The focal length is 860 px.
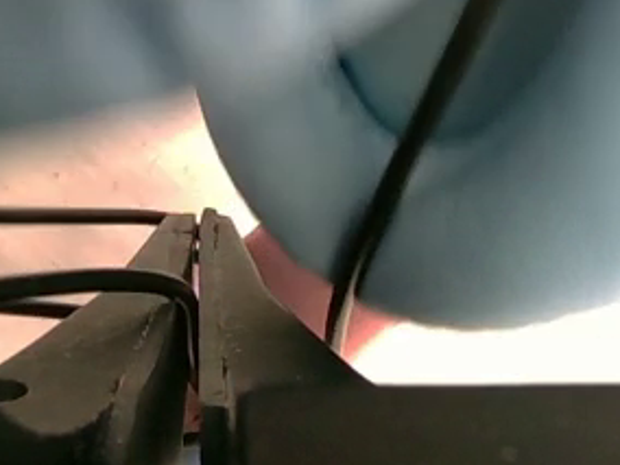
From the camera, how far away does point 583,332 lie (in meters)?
0.22

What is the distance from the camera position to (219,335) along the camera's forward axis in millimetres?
93

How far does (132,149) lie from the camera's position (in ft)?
0.67

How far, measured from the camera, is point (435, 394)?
0.121 ft

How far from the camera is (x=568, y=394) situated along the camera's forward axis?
37 millimetres

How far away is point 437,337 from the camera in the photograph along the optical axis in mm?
209

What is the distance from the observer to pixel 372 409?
1.42 inches

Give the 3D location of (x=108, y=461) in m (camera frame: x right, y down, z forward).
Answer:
(-0.011, 0.013, 0.048)

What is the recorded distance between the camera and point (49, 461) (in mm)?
44

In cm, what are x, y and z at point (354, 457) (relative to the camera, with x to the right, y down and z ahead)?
(0.2, 0.9, 3.5)

